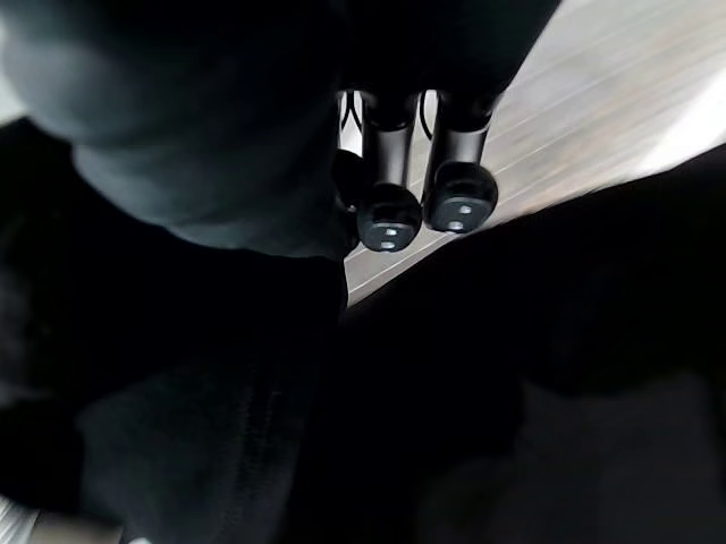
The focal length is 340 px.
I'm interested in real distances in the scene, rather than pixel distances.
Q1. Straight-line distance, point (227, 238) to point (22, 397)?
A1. 0.070 m

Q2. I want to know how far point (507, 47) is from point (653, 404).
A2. 0.088 m

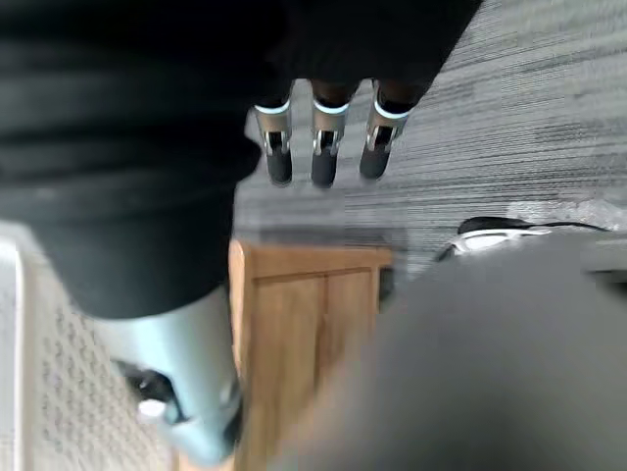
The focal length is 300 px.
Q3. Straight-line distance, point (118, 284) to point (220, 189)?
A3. 0.030 m

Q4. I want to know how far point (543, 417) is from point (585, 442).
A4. 0.010 m

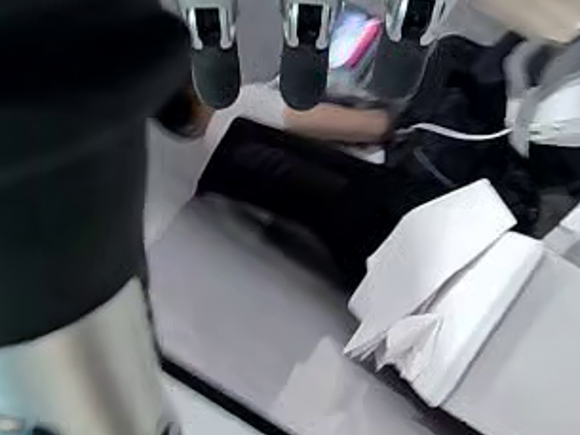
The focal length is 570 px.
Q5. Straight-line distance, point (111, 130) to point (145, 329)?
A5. 0.043 m

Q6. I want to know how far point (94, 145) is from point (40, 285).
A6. 0.023 m

